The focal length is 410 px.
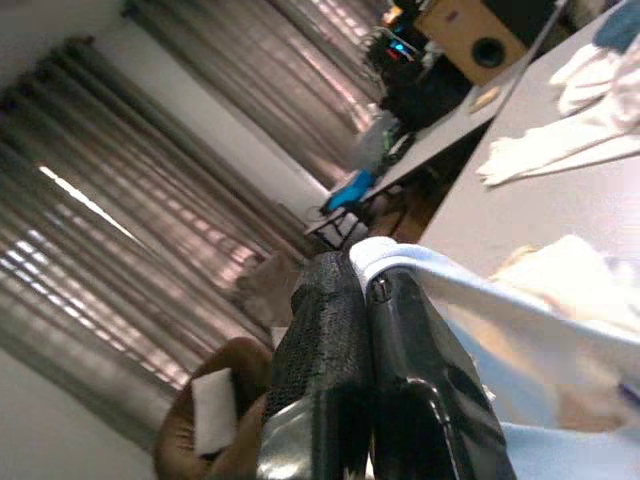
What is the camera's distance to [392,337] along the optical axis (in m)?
0.064

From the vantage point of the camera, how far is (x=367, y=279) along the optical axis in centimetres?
8.3

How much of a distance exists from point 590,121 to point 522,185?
0.439ft

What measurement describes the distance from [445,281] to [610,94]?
636 mm

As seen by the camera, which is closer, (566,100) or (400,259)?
(400,259)

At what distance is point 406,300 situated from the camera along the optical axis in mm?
73

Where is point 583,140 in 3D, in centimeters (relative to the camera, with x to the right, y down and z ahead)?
(38.7, -14.9, 59.9)

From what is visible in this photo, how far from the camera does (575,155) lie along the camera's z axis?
60.4 cm

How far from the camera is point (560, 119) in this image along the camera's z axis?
72.4 cm

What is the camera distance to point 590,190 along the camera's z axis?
20.81 inches

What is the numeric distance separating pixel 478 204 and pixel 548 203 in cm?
18.8

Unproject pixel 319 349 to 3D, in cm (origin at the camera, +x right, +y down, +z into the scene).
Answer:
(-0.1, 1.7, 6.3)

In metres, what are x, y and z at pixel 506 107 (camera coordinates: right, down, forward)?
(0.457, -0.333, 1.009)

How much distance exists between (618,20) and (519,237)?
0.443 meters

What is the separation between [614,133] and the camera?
21.67 inches

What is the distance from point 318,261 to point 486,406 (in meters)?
0.045

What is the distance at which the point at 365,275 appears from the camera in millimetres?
85

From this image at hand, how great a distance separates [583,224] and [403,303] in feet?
1.708

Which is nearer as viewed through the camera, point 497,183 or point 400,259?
point 400,259

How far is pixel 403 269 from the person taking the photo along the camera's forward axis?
8.6 cm
